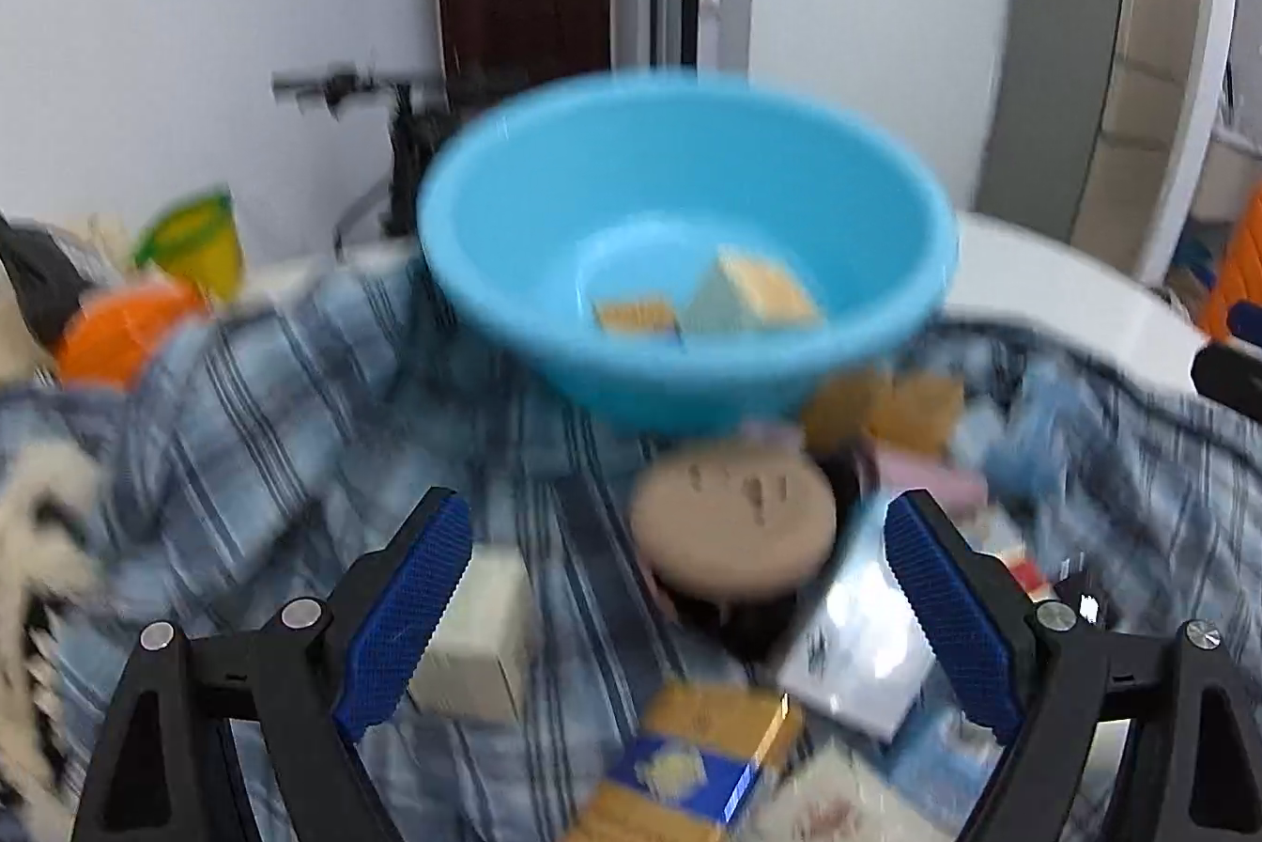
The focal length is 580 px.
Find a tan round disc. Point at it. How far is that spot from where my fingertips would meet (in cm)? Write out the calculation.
Where the fingertips would meet: pixel (677, 486), depth ~ 13.1 cm
Tan round disc: pixel (729, 522), depth ~ 21.3 cm
Forward = object depth - fingertip depth = 21.3 - 13.1 = 8.2 cm
Right of the fingertips ~ 1.9 cm
Down from the fingertips ~ 3.7 cm
Total distance = sqrt(forward**2 + right**2 + down**2) = sqrt(8.2**2 + 1.9**2 + 3.7**2) = 9.2 cm
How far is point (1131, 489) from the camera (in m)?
0.254
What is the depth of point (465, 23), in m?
3.424
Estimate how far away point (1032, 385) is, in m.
0.283
